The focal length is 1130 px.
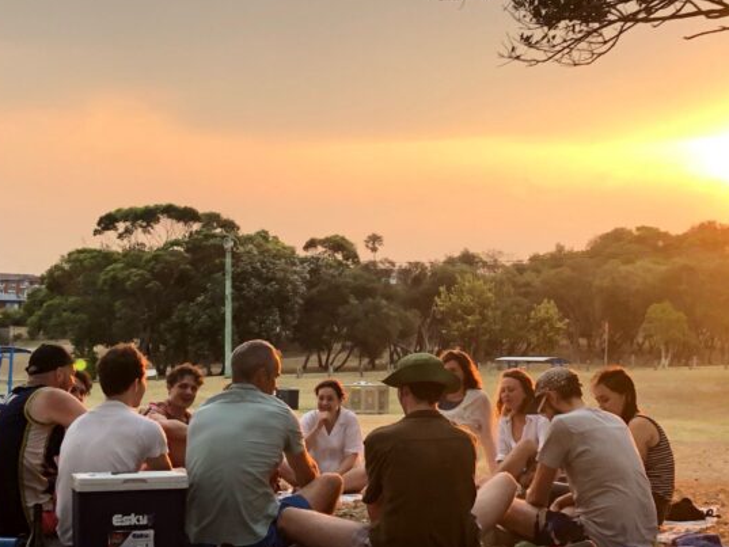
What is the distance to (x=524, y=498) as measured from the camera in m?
8.43

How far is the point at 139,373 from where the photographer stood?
285 inches

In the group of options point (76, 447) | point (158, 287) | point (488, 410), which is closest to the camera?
point (76, 447)

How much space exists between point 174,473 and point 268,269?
62526 mm

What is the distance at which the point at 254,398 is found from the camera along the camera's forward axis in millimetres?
7143

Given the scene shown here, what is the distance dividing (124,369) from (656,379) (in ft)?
167

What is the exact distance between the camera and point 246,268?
224 feet

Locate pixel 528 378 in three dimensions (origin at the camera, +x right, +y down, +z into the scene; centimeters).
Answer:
(145, 93, 997)

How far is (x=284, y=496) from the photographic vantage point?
7.65m

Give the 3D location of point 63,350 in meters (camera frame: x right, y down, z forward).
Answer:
(-1.93, 0.50, 7.30)

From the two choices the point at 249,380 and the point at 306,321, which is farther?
the point at 306,321

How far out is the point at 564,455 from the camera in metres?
7.04

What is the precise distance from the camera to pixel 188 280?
234ft

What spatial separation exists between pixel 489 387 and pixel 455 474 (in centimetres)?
4676

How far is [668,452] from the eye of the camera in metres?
8.19

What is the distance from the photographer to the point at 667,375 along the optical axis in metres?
58.4

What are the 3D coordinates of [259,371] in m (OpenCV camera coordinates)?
(-0.66, 0.62, 7.21)

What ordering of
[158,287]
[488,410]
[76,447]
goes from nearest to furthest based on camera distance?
1. [76,447]
2. [488,410]
3. [158,287]

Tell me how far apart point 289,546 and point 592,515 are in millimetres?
1958

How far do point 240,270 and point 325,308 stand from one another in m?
8.96

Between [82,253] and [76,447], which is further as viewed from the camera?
[82,253]

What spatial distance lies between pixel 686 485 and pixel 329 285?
61597 millimetres

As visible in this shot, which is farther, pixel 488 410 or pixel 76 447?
pixel 488 410
